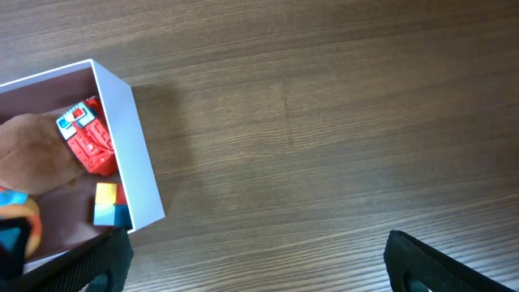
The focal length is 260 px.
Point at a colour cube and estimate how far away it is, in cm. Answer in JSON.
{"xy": [110, 207], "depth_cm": 30.4}
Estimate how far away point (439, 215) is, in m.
0.358
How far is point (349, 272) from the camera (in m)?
0.348
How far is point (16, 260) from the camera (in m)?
0.263
